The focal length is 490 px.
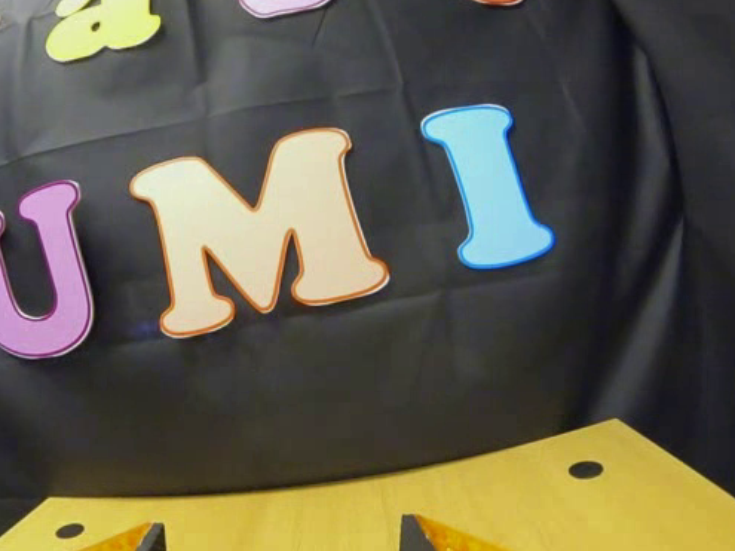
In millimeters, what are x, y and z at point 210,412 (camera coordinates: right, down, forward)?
(-250, 250, 704)

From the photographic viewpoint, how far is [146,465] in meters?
0.700

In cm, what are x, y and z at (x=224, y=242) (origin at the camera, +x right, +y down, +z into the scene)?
(-21.7, -6.0, 70.6)

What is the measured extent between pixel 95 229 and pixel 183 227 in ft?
0.500

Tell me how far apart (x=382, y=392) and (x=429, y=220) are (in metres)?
0.319

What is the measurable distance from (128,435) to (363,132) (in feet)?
2.313

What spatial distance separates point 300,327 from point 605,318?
21.46 inches

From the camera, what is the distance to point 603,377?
80.0 cm

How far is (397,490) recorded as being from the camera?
0.693 metres

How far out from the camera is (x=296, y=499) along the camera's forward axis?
27.68 inches

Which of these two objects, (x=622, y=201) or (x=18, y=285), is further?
(x=622, y=201)

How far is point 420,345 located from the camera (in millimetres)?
739

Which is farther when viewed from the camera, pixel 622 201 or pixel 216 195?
pixel 622 201

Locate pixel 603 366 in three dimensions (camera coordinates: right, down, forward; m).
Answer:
(0.450, 0.176, 0.798)

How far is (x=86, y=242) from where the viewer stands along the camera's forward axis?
0.672m

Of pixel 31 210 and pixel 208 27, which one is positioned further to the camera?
pixel 208 27

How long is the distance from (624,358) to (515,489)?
0.367 m

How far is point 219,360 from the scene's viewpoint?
27.57 inches

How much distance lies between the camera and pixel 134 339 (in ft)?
2.229

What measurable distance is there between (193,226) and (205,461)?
1.475ft

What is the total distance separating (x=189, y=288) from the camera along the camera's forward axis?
69.2 cm
